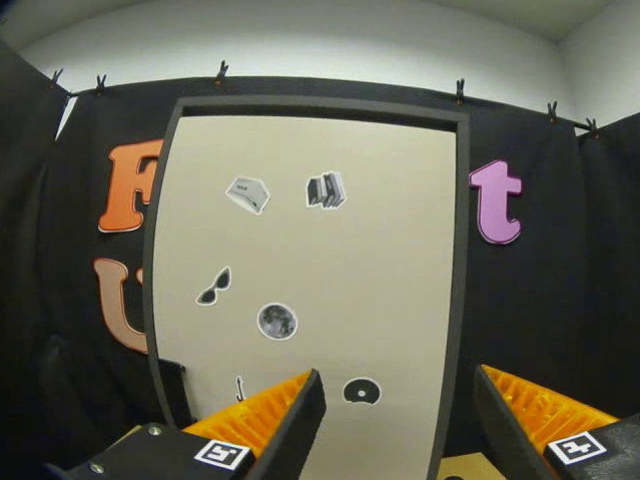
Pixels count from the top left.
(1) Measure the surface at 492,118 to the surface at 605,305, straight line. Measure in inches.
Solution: 36.0 inches
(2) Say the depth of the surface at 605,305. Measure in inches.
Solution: 30.2 inches
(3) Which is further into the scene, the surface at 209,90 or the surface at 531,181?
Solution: the surface at 209,90
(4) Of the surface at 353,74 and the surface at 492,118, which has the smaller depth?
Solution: the surface at 492,118
